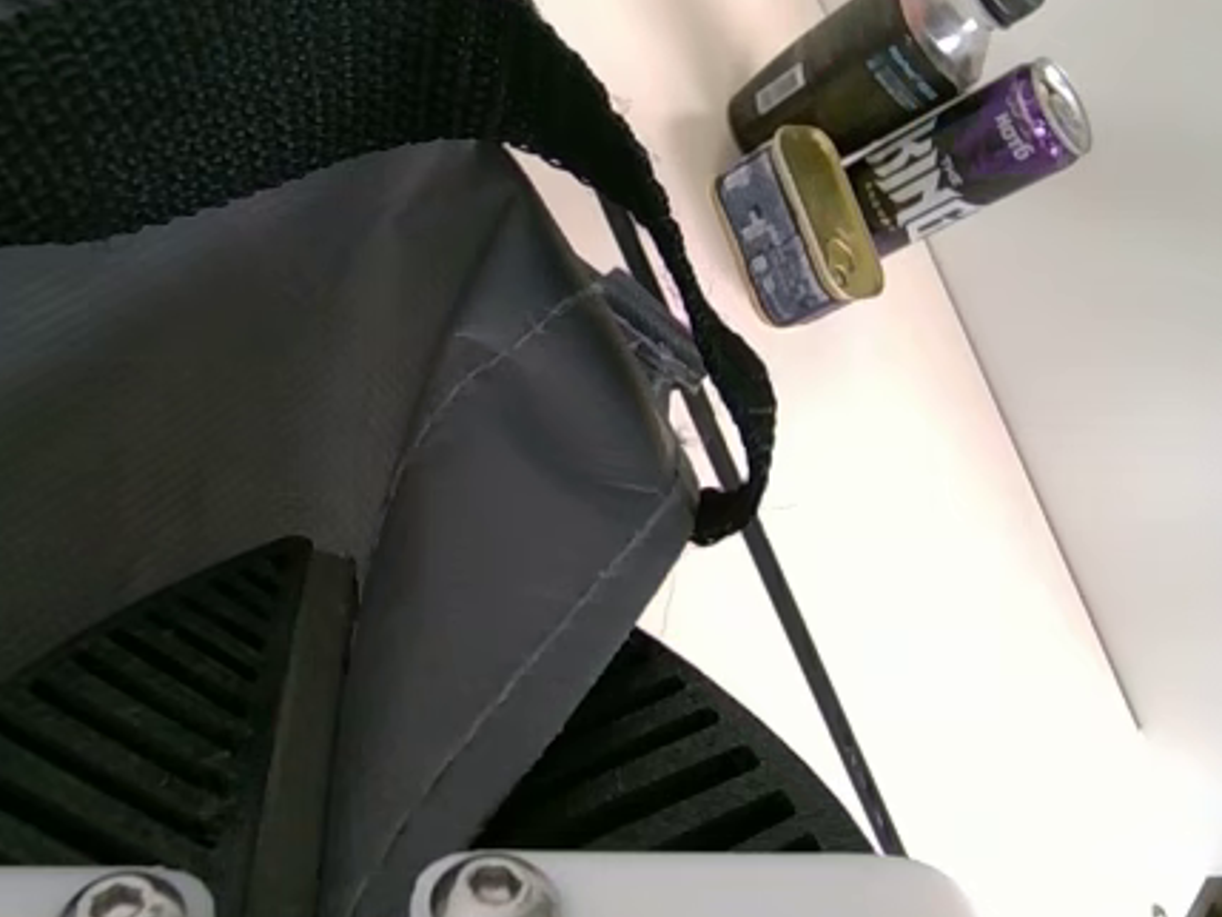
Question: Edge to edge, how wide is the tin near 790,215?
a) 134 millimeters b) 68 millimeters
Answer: b

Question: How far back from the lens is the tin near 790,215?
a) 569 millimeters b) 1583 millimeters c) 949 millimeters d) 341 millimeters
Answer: a

